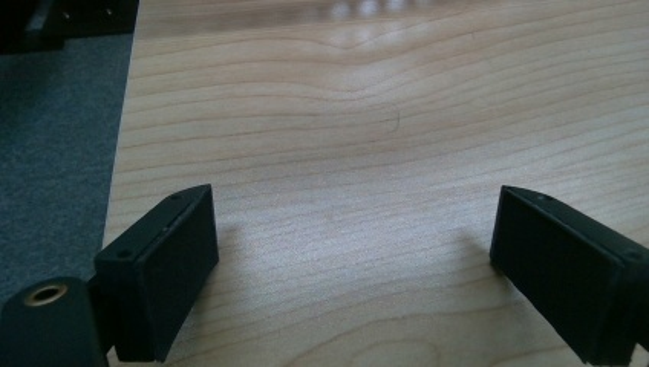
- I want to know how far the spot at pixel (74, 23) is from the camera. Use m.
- The spot at pixel (74, 23) sits about 1.203 m away.
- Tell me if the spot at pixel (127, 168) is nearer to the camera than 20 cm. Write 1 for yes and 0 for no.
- 1
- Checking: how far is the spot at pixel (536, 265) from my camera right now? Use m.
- Around 0.074 m.
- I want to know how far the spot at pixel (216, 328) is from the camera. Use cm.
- Depth: 9.3 cm.
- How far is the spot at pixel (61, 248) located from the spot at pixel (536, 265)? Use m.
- ~1.035 m
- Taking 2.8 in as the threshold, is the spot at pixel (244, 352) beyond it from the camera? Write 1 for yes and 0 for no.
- 1
